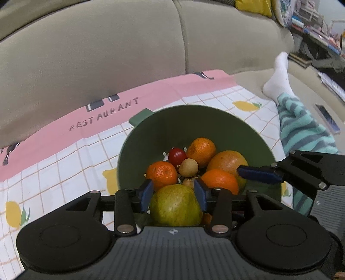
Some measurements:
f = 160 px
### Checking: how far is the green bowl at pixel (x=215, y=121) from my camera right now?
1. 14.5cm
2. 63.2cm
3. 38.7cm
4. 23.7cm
4

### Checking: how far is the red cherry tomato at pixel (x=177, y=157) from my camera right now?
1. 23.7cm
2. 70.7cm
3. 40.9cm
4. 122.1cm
1

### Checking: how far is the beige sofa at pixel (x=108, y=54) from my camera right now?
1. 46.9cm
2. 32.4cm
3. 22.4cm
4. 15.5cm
2

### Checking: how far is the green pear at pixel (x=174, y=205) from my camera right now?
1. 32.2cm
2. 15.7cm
2

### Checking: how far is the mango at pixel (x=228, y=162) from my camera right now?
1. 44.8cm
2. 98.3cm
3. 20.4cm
3

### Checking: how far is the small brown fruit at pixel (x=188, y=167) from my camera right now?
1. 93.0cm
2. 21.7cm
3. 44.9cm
2

